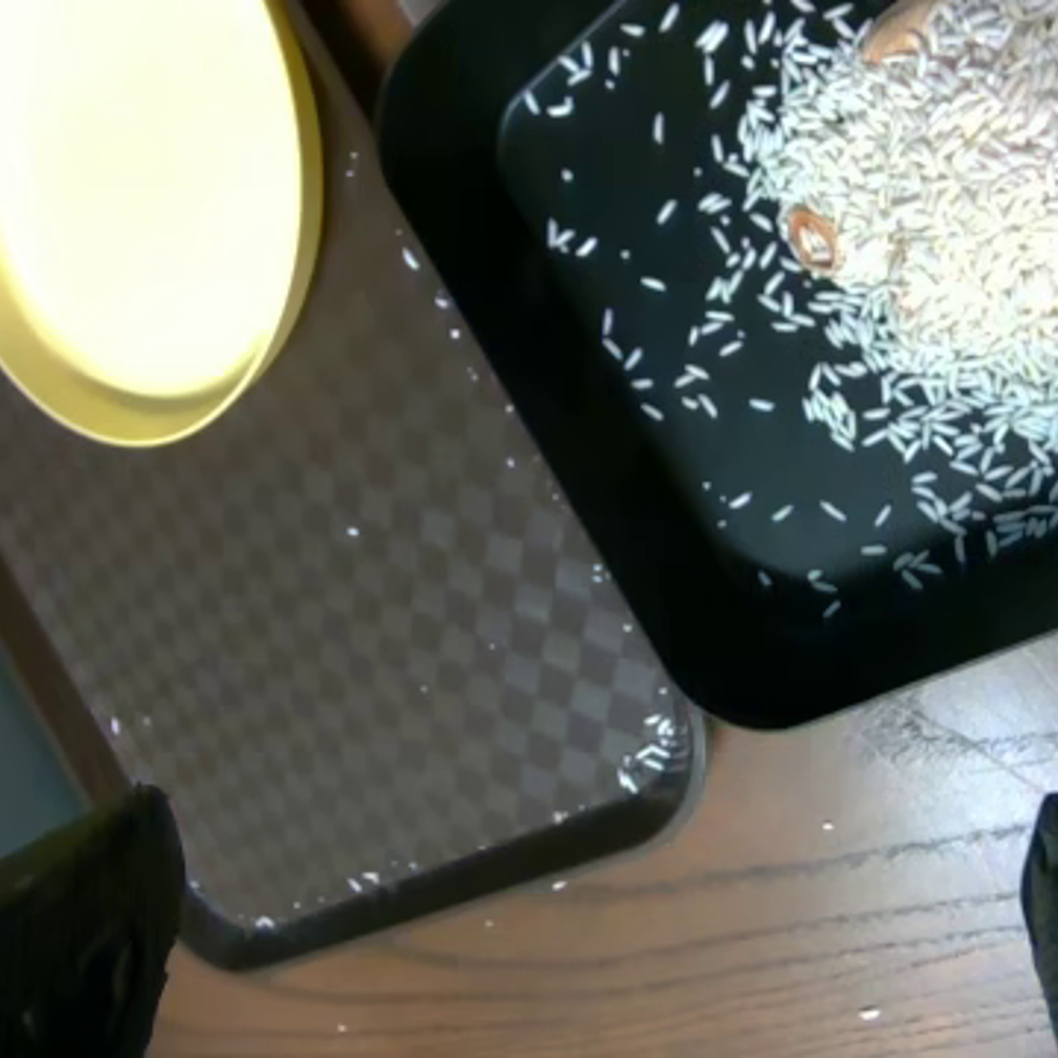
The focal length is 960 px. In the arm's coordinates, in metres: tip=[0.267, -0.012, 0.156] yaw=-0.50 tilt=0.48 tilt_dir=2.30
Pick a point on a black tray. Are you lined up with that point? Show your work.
Black tray: at (765, 662)
Spot straight below the gripper: (888, 506)
Gap right in the image ≈ -0.027 m
Gap up in the image ≈ -0.043 m
Image right, in the arm's axes = (cos(yaw), sin(yaw)) = (cos(-0.50), sin(-0.50)) = (0.878, -0.479)
Image up, in the arm's axes = (-sin(yaw), cos(yaw)) = (0.479, 0.878)
Move = gap right · image right + gap up · image up = -0.027 · (0.878, -0.479) + (-0.043) · (0.479, 0.878) = (-0.044, -0.025) m
Goal = tip + move = (0.267, -0.012) + (-0.044, -0.025) = (0.223, -0.037) m
Length of the move = √((-0.044)² + (-0.025)²) = 0.051 m
Lined up (within 0.02 m)? 0.051 ≥ 0.02, so no
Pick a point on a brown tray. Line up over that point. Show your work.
Brown tray: at (310, 615)
Spot straight below the gripper: (888, 506)
Gap right in the image ≈ -0.195 m
Gap up in the image ≈ -0.064 m
Image right, in the arm's axes = (cos(yaw), sin(yaw)) = (cos(-0.50), sin(-0.50)) = (0.878, -0.479)
Image up, in the arm's axes = (-sin(yaw), cos(yaw)) = (0.479, 0.878)
Move = gap right · image right + gap up · image up = -0.195 · (0.878, -0.479) + (-0.064) · (0.479, 0.878) = (-0.202, 0.037) m
Goal = tip + move = (0.267, -0.012) + (-0.202, 0.037) = (0.065, 0.025) m
Length of the move = √((-0.202)² + 0.037²) = 0.205 m
Lined up before moving (within 0.02 m)? 0.205 ≥ 0.02, so no
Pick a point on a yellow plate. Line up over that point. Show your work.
Yellow plate: at (113, 113)
Spot straight below the gripper: (888, 506)
Gap right in the image ≈ -0.262 m
Gap up in the image ≈ 0.105 m
Image right, in the arm's axes = (cos(yaw), sin(yaw)) = (cos(-0.50), sin(-0.50)) = (0.878, -0.479)
Image up, in the arm's axes = (-sin(yaw), cos(yaw)) = (0.479, 0.878)
Move = gap right · image right + gap up · image up = -0.262 · (0.878, -0.479) + 0.105 · (0.479, 0.878) = (-0.180, 0.218) m
Goal = tip + move = (0.267, -0.012) + (-0.180, 0.218) = (0.087, 0.206) m
Length of the move = √((-0.180)² + 0.218²) = 0.283 m
Lined up before moving (within 0.02 m)? 0.283 ≥ 0.02, so no
